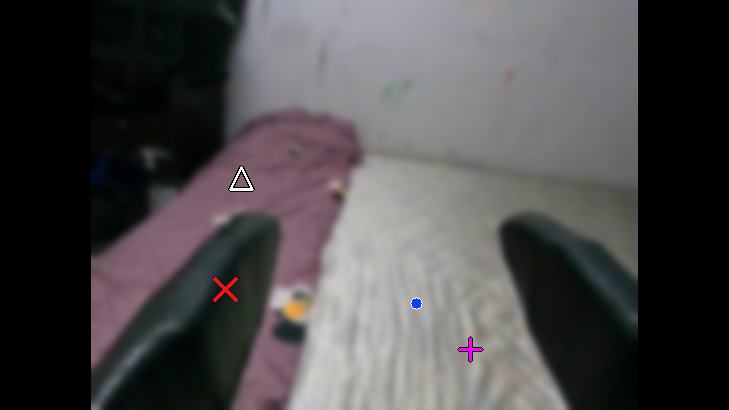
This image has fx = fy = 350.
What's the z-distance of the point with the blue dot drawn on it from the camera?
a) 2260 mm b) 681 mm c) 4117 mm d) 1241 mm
b
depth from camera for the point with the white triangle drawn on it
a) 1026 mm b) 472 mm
a
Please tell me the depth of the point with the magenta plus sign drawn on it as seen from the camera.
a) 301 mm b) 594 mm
b
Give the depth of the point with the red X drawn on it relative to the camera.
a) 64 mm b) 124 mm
a
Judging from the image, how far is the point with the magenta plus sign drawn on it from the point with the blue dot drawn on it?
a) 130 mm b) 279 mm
a
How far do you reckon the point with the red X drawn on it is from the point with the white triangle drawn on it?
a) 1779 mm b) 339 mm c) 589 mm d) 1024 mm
d
